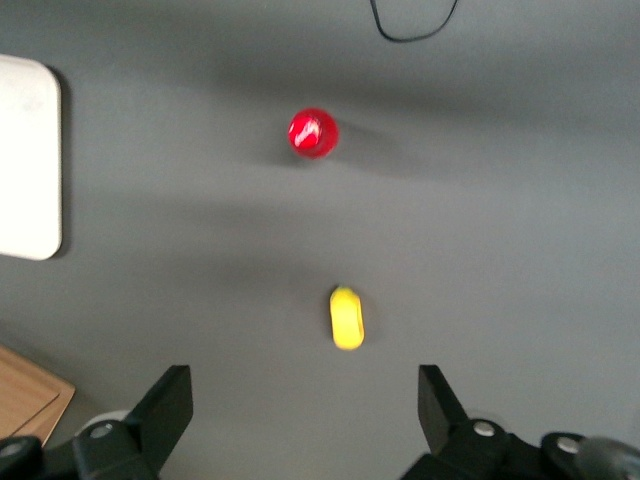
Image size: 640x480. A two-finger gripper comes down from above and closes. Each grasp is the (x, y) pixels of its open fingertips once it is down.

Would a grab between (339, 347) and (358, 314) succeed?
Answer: No

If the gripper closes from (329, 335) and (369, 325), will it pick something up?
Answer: Yes

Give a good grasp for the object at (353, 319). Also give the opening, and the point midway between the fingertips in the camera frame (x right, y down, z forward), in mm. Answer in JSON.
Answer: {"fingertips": [[325, 316], [367, 312]], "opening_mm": 59, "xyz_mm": [30, 103, 540]}

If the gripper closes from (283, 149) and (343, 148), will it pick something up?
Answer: Yes

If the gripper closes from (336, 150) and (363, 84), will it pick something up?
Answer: No

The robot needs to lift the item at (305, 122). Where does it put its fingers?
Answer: [[304, 166], [324, 100]]

